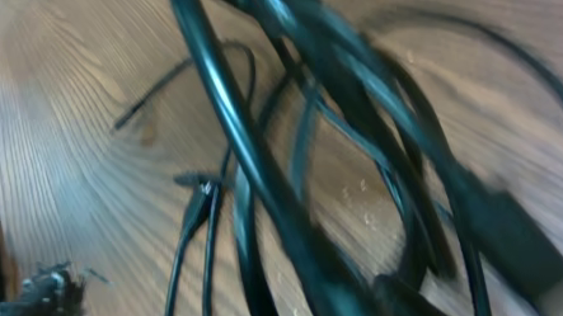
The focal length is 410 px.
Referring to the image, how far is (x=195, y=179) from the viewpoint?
0.305 meters

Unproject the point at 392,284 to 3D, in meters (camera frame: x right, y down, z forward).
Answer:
(0.022, 0.026, 0.089)

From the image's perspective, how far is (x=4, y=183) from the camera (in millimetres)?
440

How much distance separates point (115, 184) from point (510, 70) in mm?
299

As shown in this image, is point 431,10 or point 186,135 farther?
point 186,135

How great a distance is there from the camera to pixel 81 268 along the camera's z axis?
0.322 metres

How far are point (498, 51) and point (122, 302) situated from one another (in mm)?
290

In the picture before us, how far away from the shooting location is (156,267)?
0.942ft

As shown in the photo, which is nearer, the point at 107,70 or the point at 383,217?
the point at 383,217

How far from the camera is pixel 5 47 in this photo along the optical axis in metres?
0.631

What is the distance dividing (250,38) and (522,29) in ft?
0.627

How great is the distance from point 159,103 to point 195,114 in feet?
0.168

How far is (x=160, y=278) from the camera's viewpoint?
0.924 ft

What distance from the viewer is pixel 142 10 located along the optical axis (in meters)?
0.457

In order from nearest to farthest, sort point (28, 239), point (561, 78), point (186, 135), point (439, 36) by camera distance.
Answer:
point (561, 78) → point (439, 36) → point (186, 135) → point (28, 239)

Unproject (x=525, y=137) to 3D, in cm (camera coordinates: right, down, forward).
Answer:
(11.9, -1.0, 21.8)

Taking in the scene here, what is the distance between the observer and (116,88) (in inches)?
16.25

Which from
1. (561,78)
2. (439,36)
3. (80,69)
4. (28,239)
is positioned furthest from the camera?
(80,69)

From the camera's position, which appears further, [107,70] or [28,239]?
[107,70]

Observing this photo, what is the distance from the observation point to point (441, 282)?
0.207m

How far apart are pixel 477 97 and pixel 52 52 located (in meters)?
0.525

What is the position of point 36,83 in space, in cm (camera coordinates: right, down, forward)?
(-33.0, -10.1, 51.5)

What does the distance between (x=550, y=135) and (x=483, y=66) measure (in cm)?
5.2
